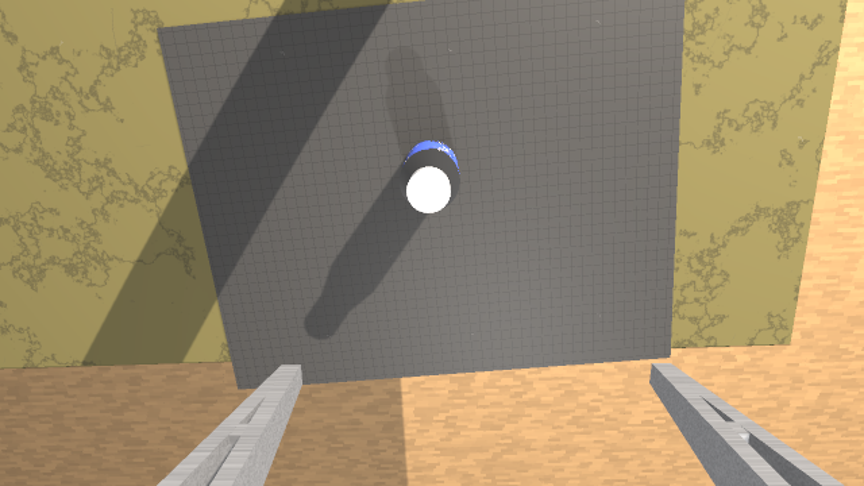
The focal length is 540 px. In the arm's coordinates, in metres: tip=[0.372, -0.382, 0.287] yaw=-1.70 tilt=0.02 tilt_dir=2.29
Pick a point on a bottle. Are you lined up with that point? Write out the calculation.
Bottle: at (429, 176)
Going straight down, the gripper lands at: (452, 177)
Gap right in the picture: about -0.016 m
Gap up in the picture: about 0.005 m
Picture right, in the arm's axes = (cos(yaw), sin(yaw)) = (cos(-1.70), sin(-1.70)) = (-0.129, -0.992)
Picture up, in the arm's axes = (-sin(yaw), cos(yaw)) = (0.992, -0.129)
Move = gap right * picture right + gap up * picture up = -0.016 * (-0.129, -0.992) + 0.005 * (0.992, -0.129) = (0.007, 0.015) m
New position = tip + move = (0.372, -0.382) + (0.007, 0.015) = (0.379, -0.367) m
Distance to move = sqrt(0.007^2 + 0.015^2) = 0.017 m
Lined up (within 0.02 m)? 0.017 < 0.02, so yes
